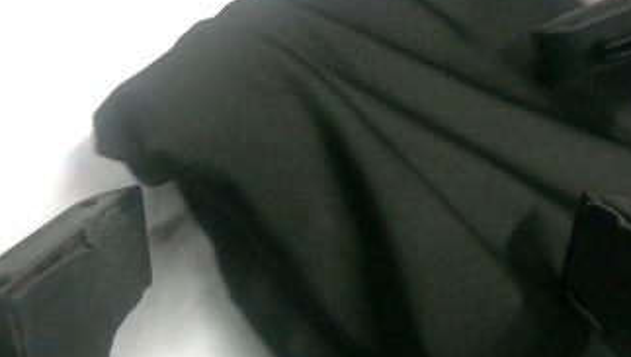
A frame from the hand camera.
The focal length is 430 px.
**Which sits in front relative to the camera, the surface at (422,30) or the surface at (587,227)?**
The surface at (587,227) is the nearer one.

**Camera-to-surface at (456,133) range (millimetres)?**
153 mm or so.

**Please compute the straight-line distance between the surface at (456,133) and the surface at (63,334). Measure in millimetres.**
I'd say 132 mm.

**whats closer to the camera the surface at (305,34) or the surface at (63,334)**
The surface at (63,334) is closest.

